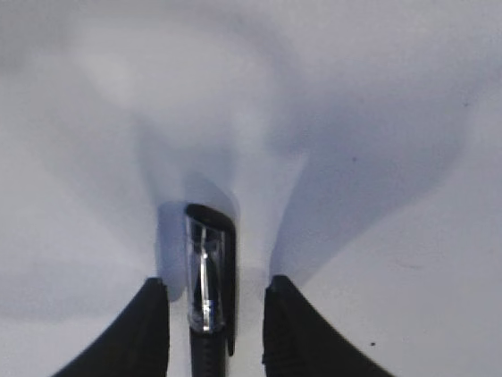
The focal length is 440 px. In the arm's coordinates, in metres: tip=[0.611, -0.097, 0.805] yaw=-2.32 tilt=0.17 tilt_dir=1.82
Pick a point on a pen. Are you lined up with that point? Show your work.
Pen: at (211, 231)
Going straight down, the gripper lands at: (213, 289)
Gap right in the image ~ -0.001 m
Gap up in the image ~ 0.020 m
Image right, in the arm's axes = (cos(yaw), sin(yaw)) = (cos(-2.32), sin(-2.32)) = (-0.681, -0.732)
Image up, in the arm's axes = (-sin(yaw), cos(yaw)) = (0.732, -0.681)
Move = gap right * image right + gap up * image up = -0.001 * (-0.681, -0.732) + 0.020 * (0.732, -0.681) = (0.015, -0.013) m
Goal = tip + move = (0.611, -0.097) + (0.015, -0.013) = (0.626, -0.110) m
Distance to move = sqrt(0.015**2 + (-0.013)**2) = 0.01985 m
Lined up (within 0.02 m)? 0.01985 < 0.02, so yes
